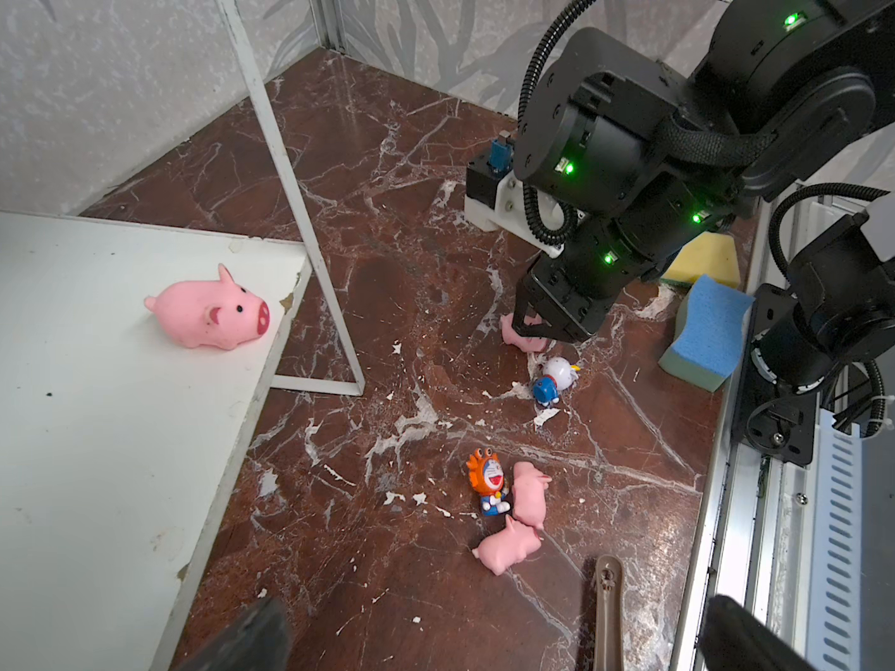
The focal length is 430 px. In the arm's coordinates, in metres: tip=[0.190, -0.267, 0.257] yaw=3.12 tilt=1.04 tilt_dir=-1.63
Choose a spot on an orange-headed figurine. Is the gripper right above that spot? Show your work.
Orange-headed figurine: at (487, 478)
Going straight down, the gripper lands at: (469, 655)
Error right in the image: about 0.011 m
Error up in the image: about 0.112 m
Image right, in the arm's axes = (cos(yaw), sin(yaw)) = (cos(3.12), sin(3.12)) = (-1.000, 0.022)
Image up, in the arm's axes = (-sin(yaw), cos(yaw)) = (-0.022, -1.000)
Move = error right * image right + error up * image up = 0.011 * (-1.000, 0.022) + 0.112 * (-0.022, -1.000) = (-0.013, -0.112) m
New position = tip + move = (0.190, -0.267) + (-0.013, -0.112) = (0.177, -0.379) m
Distance to move = sqrt((-0.013)^2 + (-0.112)^2) = 0.113 m
Lined up (within 0.02 m)? 0.113 >= 0.02, so no
